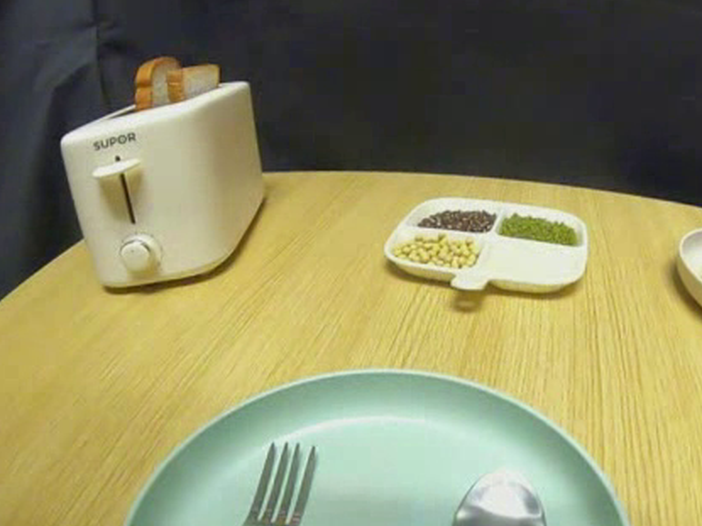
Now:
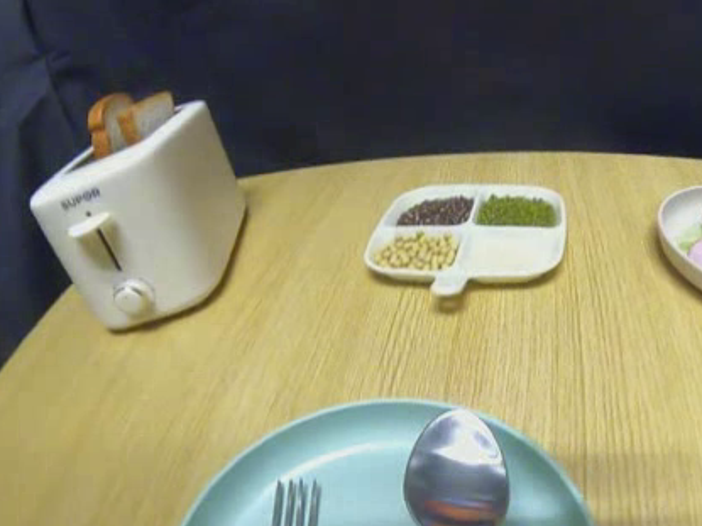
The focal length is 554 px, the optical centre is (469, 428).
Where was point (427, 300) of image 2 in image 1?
[443, 296]
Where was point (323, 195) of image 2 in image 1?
[344, 195]
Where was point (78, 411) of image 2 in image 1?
[57, 360]
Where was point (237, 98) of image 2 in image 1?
[274, 94]
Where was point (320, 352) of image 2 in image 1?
[328, 331]
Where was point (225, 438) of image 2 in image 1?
[215, 398]
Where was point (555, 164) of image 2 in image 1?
[576, 197]
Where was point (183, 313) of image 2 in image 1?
[187, 280]
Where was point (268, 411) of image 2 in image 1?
[264, 379]
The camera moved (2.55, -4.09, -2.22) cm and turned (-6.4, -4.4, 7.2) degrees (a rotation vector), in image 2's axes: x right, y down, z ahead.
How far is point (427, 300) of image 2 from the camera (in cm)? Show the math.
Same point in image 1: (443, 296)
Lens distortion: too large to triangulate
Depth by eye ~ 39.3 cm
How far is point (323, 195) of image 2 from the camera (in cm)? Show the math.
Same point in image 1: (344, 195)
Lens distortion: too large to triangulate
Depth by eye ~ 54.4 cm
